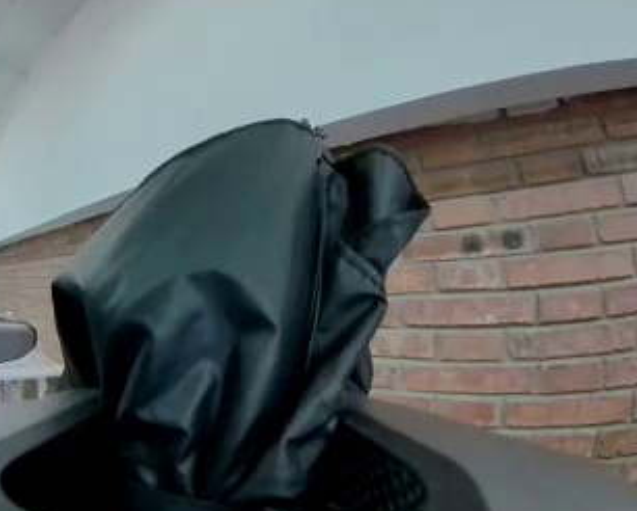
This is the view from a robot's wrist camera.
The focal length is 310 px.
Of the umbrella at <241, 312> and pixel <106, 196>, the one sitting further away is pixel <106, 196>.
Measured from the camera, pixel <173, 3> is 0.787 m away.
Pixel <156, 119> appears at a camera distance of 0.738 m.
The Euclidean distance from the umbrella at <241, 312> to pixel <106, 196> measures 0.977 m.
